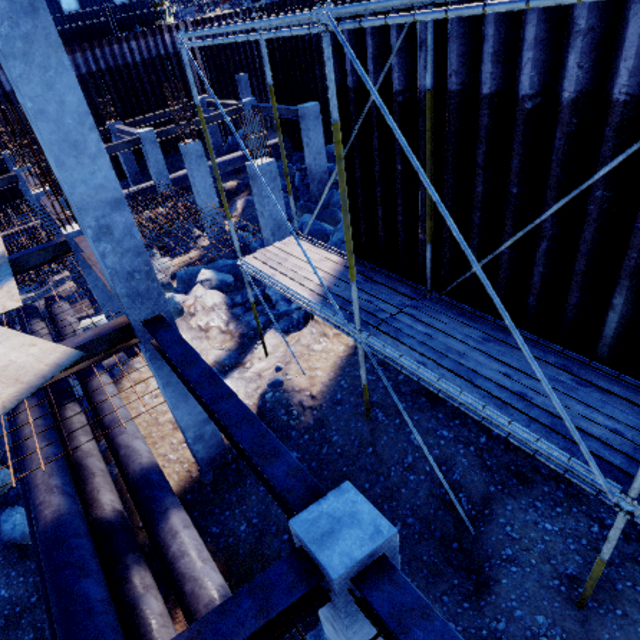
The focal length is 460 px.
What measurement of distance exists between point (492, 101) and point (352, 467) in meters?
5.69

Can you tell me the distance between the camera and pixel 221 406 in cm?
495

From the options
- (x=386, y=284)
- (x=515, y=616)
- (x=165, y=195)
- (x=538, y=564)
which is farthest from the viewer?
(x=165, y=195)

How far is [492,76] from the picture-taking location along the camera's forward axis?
18.4ft

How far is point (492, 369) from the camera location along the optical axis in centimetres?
600

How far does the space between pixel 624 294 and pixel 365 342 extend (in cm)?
336

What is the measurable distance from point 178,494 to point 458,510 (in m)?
5.19

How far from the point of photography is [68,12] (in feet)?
88.1

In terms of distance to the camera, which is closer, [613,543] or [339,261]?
[613,543]

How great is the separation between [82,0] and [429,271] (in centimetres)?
2961

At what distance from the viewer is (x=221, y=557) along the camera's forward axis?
752 centimetres

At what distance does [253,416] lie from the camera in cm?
475

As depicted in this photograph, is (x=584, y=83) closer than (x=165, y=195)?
Yes

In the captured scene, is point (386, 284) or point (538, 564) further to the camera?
point (386, 284)

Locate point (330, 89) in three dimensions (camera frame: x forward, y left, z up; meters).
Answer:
(5.38, -0.11, 2.47)

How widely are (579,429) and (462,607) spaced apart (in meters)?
2.98

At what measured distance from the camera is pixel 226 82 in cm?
3464

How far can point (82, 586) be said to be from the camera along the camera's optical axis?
17.9ft

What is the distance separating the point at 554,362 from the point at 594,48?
131 inches

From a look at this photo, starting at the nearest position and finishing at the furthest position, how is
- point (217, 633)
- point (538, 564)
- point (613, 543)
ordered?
point (217, 633), point (613, 543), point (538, 564)

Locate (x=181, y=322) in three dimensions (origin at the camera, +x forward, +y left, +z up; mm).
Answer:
(13477, 4096, -143)

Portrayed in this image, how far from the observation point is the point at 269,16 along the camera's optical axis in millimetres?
5951

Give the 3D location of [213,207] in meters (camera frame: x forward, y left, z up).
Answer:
(16.70, 3.81, 3.85)
